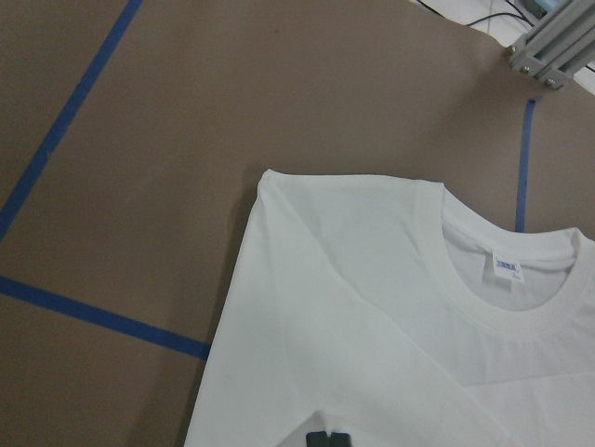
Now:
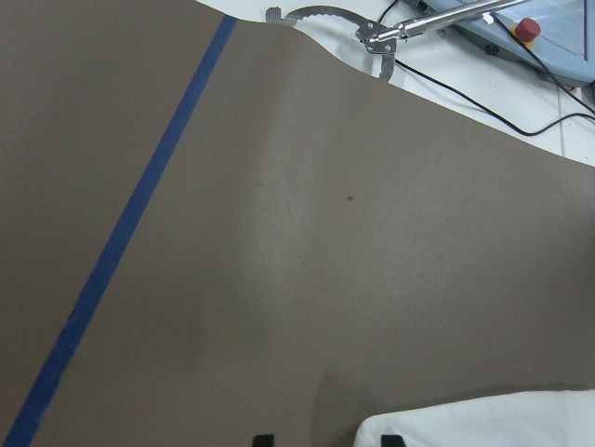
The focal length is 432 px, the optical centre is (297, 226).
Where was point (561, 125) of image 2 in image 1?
[489, 21]
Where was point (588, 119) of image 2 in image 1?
[515, 18]
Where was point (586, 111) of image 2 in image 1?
[514, 11]
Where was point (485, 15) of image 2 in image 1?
out of view
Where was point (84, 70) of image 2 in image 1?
out of view
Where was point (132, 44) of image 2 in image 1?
out of view
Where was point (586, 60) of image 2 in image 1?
out of view
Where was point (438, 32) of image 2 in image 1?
out of view
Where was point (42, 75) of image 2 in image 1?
out of view
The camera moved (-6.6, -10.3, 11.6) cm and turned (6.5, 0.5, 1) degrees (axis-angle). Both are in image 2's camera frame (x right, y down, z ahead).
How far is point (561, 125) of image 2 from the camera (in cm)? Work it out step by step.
Same point in image 1: (489, 21)
Lens distortion: small
With the camera's turn undone = (489, 21) rotated by (-6.5, -0.5, -1) degrees = (473, 76)
Shift in x = 473 - 561 = -88 px
Pixels from centre = 473 - 297 = 176 px
Depth = (focal length · move right - pixels from centre · move ahead) / shift = (432 · (-6.6) - 176 · 11.6) / (-88) = (-2851.2 - 2041.6) / (-88) = -4892.8 / (-88) = 55.6 cm
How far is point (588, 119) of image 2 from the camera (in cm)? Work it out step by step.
Same point in image 1: (515, 18)
Lens distortion: small
With the camera's turn undone = (515, 18) rotated by (-6.5, -0.5, -1) degrees = (497, 73)
Shift in x = 497 - 588 = -91 px
Pixels from centre = 497 - 297 = 200 px
Depth = (focal length · move right - pixels from centre · move ahead) / shift = (432 · (-6.6) - 200 · 11.6) / (-91) = (-2851.2 - 2320) / (-91) = -5171.2 / (-91) = 56.8 cm
